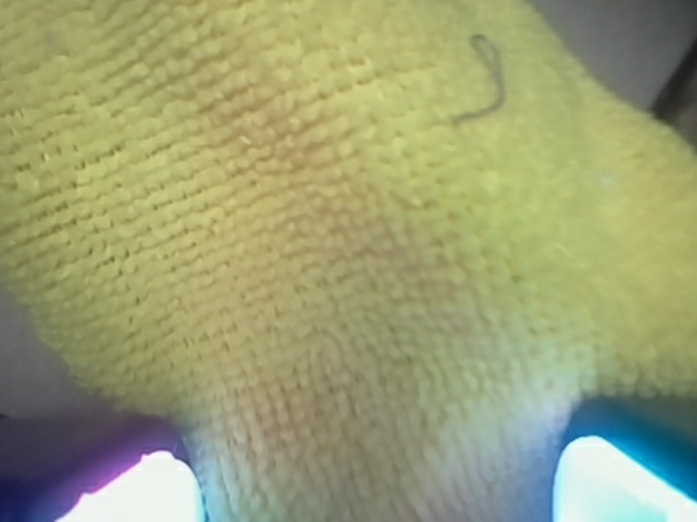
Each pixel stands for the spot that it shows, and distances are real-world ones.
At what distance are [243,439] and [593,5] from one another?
9.7 cm

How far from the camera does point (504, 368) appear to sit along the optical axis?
3.10 inches

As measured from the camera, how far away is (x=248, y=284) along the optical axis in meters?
0.079

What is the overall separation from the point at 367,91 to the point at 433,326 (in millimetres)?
38

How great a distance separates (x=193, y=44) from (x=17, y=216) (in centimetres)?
3.8

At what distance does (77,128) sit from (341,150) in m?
0.042

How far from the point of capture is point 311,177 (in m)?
0.079

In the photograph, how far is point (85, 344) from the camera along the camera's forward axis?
7.8 centimetres

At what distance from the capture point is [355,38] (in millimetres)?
77

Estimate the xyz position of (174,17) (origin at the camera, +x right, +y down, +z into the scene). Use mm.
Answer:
(-27, -38, 76)

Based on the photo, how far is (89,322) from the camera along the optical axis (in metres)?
0.078

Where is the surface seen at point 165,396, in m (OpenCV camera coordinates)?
(-0.029, 0.021, 0.078)

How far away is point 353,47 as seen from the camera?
77mm

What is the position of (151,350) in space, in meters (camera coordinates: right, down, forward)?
(-0.031, 0.014, 0.078)

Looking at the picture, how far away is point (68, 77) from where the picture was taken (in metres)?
0.077

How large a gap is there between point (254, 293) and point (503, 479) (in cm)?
5.0

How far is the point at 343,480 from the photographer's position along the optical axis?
0.256 feet
